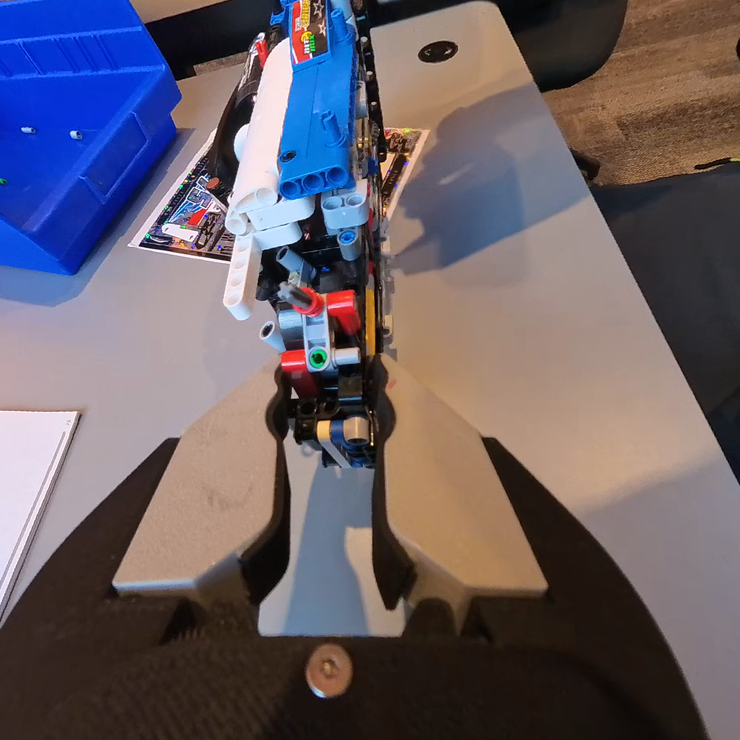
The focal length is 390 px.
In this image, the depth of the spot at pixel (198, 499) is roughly 0.073 m.
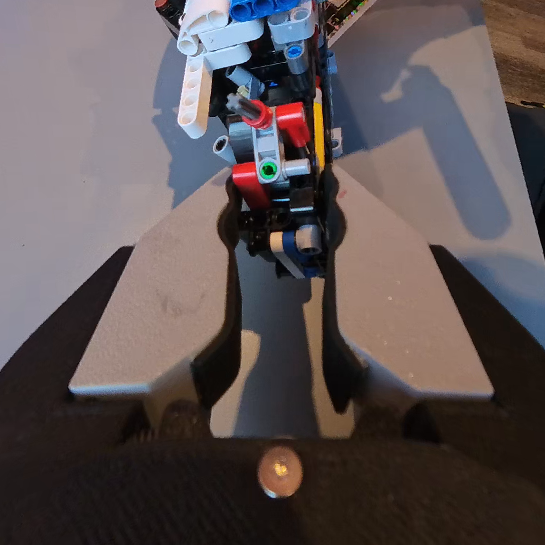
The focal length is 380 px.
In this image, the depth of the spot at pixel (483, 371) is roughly 0.069 m.
